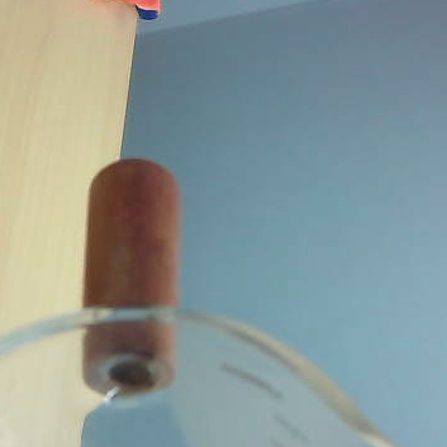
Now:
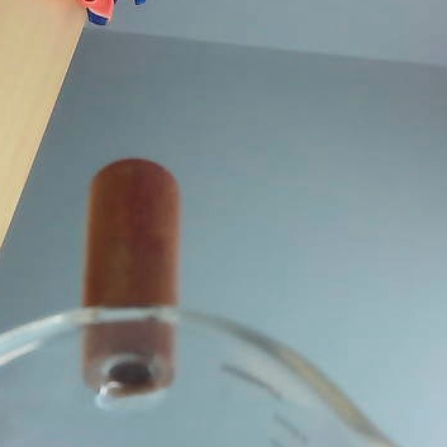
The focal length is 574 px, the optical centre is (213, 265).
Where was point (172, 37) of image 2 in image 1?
[228, 17]
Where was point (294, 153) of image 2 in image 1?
[378, 99]
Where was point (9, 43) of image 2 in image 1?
[70, 59]
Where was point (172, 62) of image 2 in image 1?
[234, 42]
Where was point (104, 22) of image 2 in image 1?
[155, 15]
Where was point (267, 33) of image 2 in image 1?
out of view
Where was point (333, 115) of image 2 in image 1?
[412, 48]
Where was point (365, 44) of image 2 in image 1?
out of view
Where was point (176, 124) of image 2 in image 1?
[250, 103]
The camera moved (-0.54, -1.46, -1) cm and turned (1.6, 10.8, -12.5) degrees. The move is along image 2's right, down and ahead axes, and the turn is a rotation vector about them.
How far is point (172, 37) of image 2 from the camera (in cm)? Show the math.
Same point in image 1: (228, 17)
Lens distortion: small
Corrected for the turn = (228, 17) rotated by (-1.6, -10.8, 12.5) degrees = (172, 32)
Shift in y = 32 - 37 = -5 px, too small to triangulate
Depth ≈ 240.0 cm
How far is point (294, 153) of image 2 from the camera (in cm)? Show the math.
Same point in image 1: (378, 99)
Lens distortion: small
Corrected for the turn = (378, 99) rotated by (-1.6, -10.8, 12.5) degrees = (294, 149)
Shift in y = 149 - 153 = -4 px, too small to triangulate
Depth ≈ 207.1 cm
